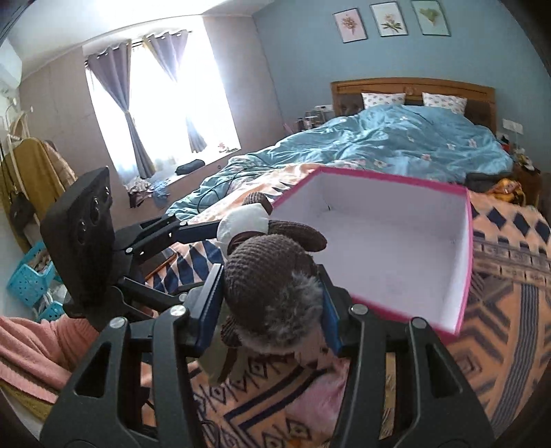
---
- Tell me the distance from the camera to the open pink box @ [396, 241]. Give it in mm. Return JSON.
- {"estimate_mm": 320}
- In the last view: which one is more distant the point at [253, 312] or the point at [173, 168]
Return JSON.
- {"estimate": "point at [173, 168]"}
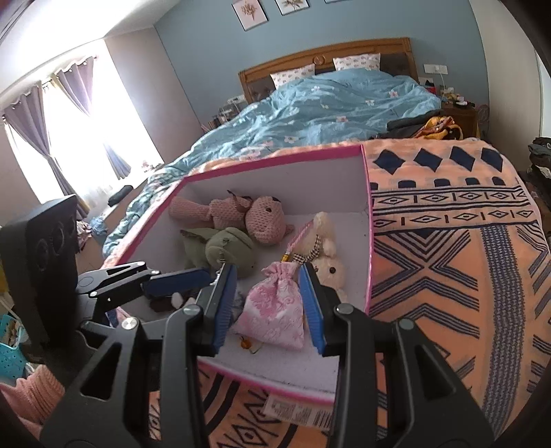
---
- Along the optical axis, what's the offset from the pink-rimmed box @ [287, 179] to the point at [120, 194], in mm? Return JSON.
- {"estimate_mm": 1584}
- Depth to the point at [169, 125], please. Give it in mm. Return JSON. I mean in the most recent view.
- {"estimate_mm": 2248}
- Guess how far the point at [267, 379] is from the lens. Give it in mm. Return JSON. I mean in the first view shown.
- {"estimate_mm": 207}
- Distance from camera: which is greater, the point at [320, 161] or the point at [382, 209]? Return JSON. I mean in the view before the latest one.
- {"estimate": "point at [320, 161]"}
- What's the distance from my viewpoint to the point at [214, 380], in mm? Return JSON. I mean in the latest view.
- {"estimate_mm": 181}
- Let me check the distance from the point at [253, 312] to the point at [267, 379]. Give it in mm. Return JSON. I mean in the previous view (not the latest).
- {"estimate_mm": 189}
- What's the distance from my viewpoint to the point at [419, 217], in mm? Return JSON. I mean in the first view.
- {"estimate_mm": 300}
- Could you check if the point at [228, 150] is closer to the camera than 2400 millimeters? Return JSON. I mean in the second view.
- {"estimate": true}
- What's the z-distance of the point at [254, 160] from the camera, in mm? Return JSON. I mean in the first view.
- {"estimate_mm": 1277}
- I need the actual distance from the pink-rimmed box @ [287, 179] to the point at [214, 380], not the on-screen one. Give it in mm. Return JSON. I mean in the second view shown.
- {"estimate_mm": 269}
